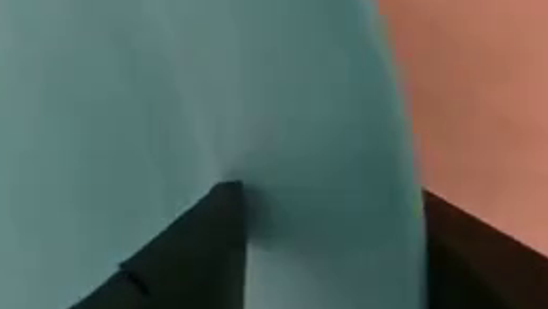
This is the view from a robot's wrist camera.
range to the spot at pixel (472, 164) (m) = 0.125
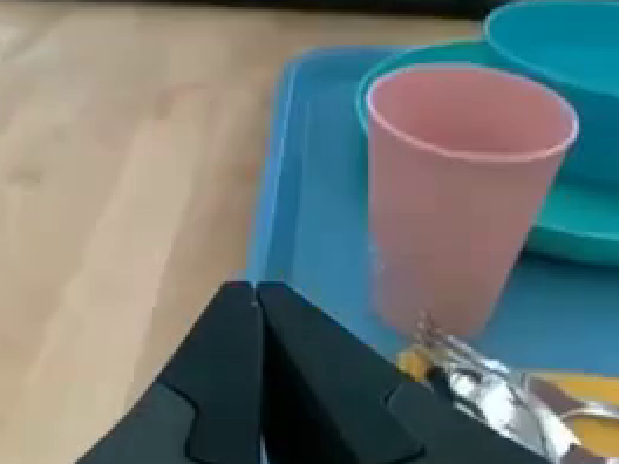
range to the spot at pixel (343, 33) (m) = 0.669
